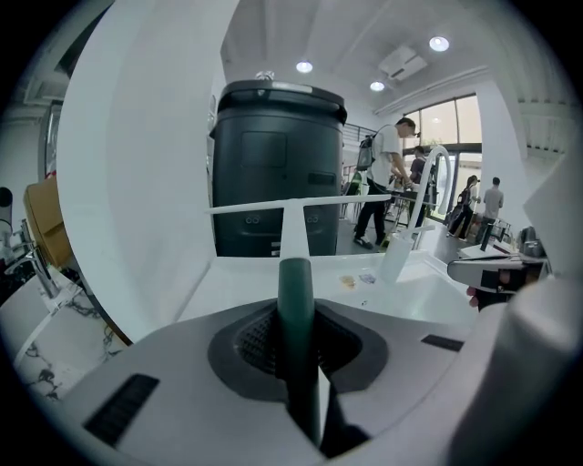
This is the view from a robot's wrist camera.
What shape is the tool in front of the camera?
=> It is T-shaped, with a long handle and a wide, thin crossbar.
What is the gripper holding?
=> A squeegee-like tool's handle
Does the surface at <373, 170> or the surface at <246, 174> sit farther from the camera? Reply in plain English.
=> The surface at <373, 170> is the farther one.
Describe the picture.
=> A fisheye view shows a T-shaped tool with a dark green handle over a white sink, with a large black container behind it and people standing in a bright room.
